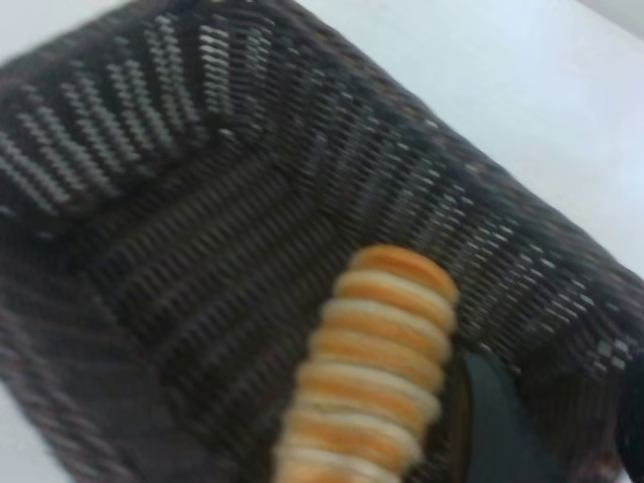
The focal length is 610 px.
* **measured depth of the basket @ (201,201):** 14 in.
* **the surface at (439,32) vs the bread @ (372,373) nearer camera:** The bread @ (372,373).
* **the surface at (148,29) camera distance:** 11 in.
